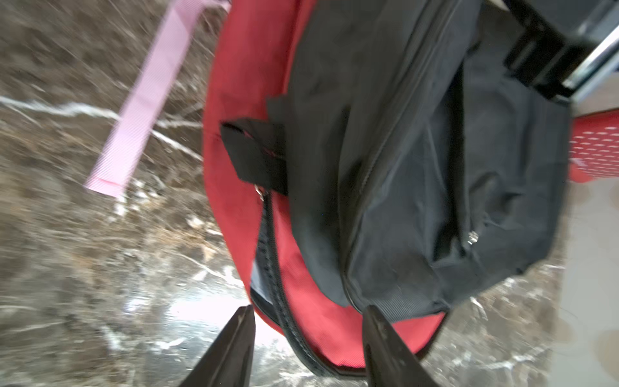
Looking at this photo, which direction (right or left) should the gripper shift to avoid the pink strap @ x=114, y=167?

right

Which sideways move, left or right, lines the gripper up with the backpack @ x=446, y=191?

right

